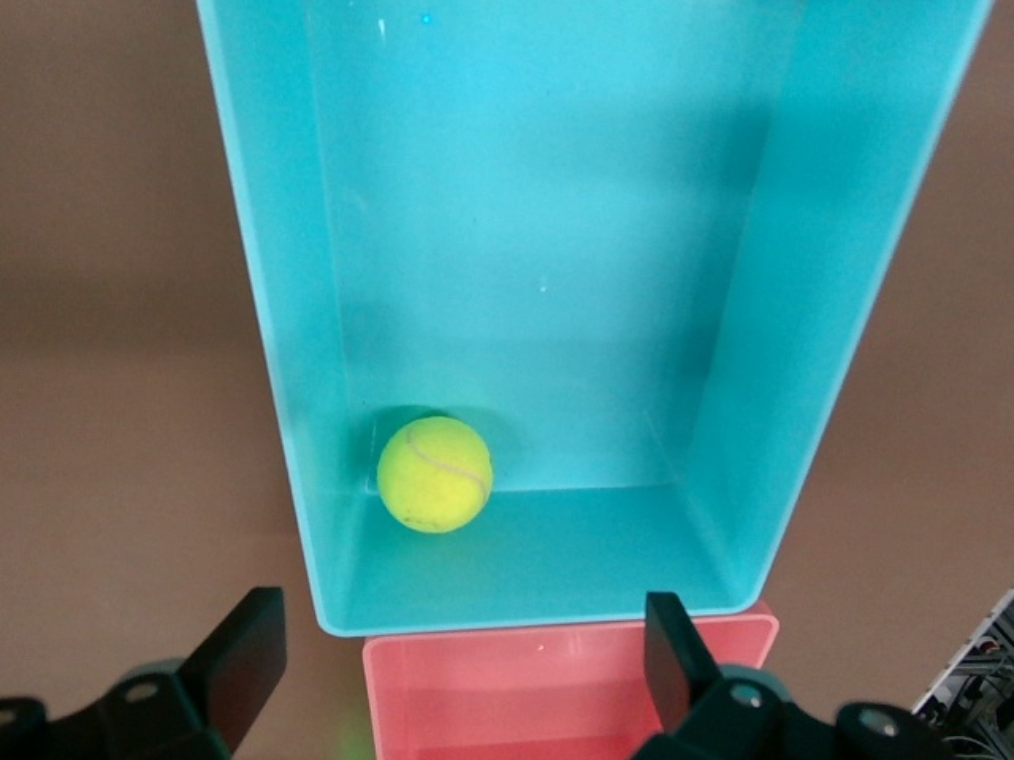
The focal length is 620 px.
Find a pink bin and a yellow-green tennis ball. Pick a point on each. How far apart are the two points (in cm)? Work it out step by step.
Pink bin: at (547, 692), depth ≈ 53.1 cm
Yellow-green tennis ball: at (434, 471), depth ≈ 32.1 cm
Gap across the image ≈ 23.5 cm
Depth gap = 53.1 - 32.1 = 21.0 cm
Straight-line distance = sqrt(gap across the image^2 + depth gap^2) = sqrt(23.5^2 + 21.0^2) = 31.5 cm
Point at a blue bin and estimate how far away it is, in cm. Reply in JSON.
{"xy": [593, 230], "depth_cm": 31.9}
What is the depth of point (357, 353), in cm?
34.3
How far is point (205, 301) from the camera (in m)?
0.32
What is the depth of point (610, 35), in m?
0.27
